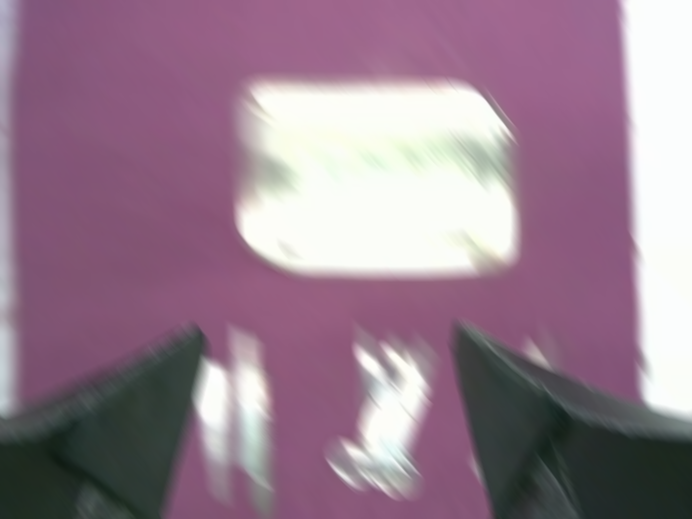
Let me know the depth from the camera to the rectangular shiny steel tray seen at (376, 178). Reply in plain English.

The rectangular shiny steel tray seen at (376, 178) has a depth from the camera of 15.6 inches.

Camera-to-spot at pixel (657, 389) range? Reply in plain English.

The distance between the camera and the spot at pixel (657, 389) comes out to 17.5 inches.

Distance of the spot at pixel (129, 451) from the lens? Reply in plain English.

The range from the camera to the spot at pixel (129, 451) is 3.7 inches.

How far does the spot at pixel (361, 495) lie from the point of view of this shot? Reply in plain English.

The depth of the spot at pixel (361, 495) is 15.4 inches.

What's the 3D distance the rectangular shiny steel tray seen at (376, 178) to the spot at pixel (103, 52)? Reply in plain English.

A straight line from the rectangular shiny steel tray seen at (376, 178) to the spot at pixel (103, 52) would be 10.3 inches long.

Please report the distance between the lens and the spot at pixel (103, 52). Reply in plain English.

The range from the camera to the spot at pixel (103, 52) is 14.2 inches.

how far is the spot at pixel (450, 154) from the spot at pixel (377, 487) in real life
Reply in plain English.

Measured in 3D, the distance from the spot at pixel (377, 487) to the spot at pixel (450, 154) is 12.8 inches.

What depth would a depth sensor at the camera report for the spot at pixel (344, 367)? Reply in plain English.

The distance between the camera and the spot at pixel (344, 367) comes out to 15.3 inches.

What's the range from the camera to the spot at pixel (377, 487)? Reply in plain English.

The spot at pixel (377, 487) has a depth from the camera of 15.5 inches.

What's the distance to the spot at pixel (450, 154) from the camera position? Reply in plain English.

The spot at pixel (450, 154) sits 16.0 inches from the camera.

